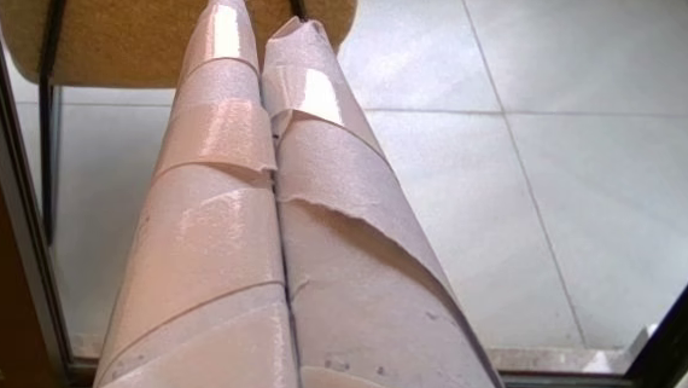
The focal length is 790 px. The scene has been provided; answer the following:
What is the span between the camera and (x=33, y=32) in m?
1.17

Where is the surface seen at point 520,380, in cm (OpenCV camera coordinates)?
(28.6, 31.1, 144.3)

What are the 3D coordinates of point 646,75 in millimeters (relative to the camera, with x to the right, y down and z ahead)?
(736, -299, 2106)

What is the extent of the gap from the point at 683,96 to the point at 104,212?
1.41 metres

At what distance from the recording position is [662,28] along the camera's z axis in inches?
88.17

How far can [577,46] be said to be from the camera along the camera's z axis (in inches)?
85.15

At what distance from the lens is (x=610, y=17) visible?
2.26 meters

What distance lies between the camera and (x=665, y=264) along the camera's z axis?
171.3cm

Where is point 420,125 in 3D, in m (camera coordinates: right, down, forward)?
(0.171, -0.164, 1.924)

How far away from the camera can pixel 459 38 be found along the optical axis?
7.055 ft

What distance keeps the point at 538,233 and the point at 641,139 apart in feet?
1.34

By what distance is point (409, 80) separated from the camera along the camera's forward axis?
202.6cm

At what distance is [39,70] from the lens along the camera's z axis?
1.23 meters

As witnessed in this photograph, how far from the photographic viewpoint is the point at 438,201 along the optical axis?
5.794ft

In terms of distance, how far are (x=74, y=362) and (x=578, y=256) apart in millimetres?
1007

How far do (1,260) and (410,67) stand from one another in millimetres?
1288
